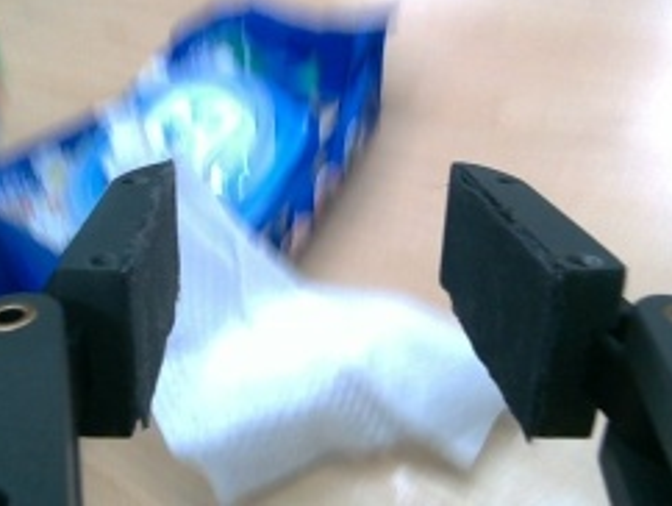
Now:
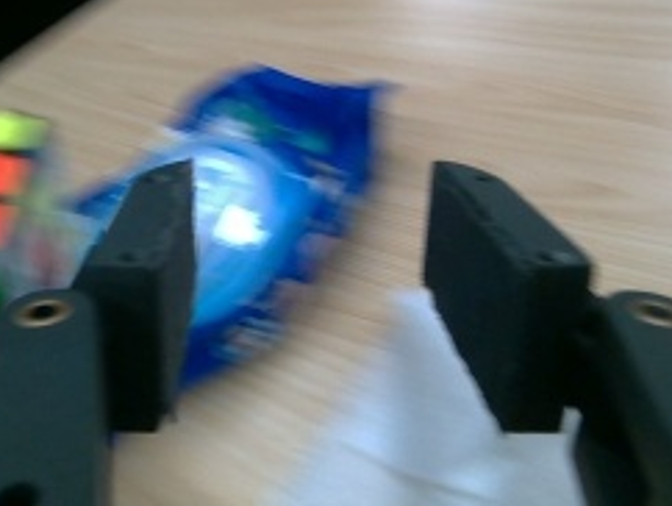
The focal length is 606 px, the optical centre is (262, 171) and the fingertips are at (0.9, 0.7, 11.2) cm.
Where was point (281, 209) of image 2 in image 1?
[278, 149]
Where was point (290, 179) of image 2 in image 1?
[287, 118]
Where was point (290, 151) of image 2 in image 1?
[288, 88]
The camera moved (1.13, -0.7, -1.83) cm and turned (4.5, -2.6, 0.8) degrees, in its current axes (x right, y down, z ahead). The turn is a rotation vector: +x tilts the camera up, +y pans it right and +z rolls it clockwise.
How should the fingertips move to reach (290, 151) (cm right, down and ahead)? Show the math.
In image 1: (288, 88)
Lens distortion: small
Without the rotation = (288, 88) rotated by (-4.5, 2.6, -0.8) degrees = (315, 135)
Shift in x = 315 - 290 = 25 px
Pixels from centre = 315 - 262 = 53 px
Depth = (focal length * move right - pixels from centre * move ahead) / shift = (606 * 1.13 - 53 * (-1.83)) / 25 = (684.78 - (-96.99)) / 25 = 781.77 / 25 = 31.3 cm
Right of the camera = (x - centre x) * depth / focal length = (290 - 262) * 31.3 / 606 = 1.4 cm
Down from the camera = (y - centre y) * depth / focal length = (151 - 171) * 31.3 / 606 = -1.0 cm
From the fingertips = (right, down, depth) - fingertips = (1.4, -1.0, 31.3) - (0.9, 0.7, 11.2) = (0.5, -1.7, 20.1) cm
Is that point where the fingertips would close? no
